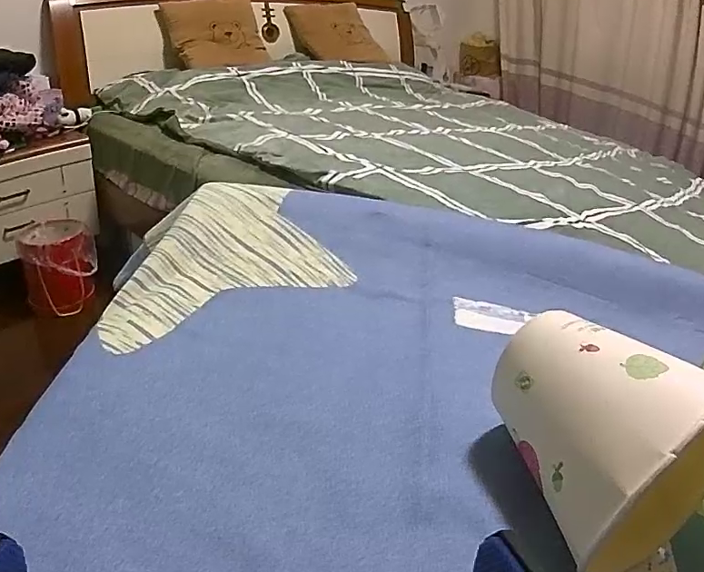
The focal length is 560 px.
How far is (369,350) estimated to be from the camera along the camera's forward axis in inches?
10.48

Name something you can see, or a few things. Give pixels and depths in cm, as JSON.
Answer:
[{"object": "red bucket", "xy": [60, 263], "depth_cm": 157.5}, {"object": "blue blanket", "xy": [231, 481], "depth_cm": 18.6}, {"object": "tipped paper cup", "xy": [612, 427], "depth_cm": 16.7}, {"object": "green checked bed", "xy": [431, 154], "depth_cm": 140.8}]

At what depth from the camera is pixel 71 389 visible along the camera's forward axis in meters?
0.217

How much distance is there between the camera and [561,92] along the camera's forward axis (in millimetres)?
2981

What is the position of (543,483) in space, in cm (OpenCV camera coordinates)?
(7.1, 6.7, 18.4)

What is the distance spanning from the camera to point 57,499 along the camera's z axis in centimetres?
16.5

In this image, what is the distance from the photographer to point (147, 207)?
1.524 meters

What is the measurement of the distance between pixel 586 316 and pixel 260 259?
0.199 meters

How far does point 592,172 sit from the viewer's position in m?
1.547

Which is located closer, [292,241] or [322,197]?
[292,241]

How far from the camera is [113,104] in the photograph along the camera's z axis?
1.822 metres

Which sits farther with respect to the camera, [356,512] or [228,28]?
[228,28]

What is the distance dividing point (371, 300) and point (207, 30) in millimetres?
2077

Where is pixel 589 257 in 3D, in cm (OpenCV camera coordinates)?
(16.2, -2.5, 35.8)

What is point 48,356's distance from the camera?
57.05 inches

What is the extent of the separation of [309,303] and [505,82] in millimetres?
3349

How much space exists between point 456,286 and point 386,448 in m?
0.144

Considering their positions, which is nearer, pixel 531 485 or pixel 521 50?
pixel 531 485
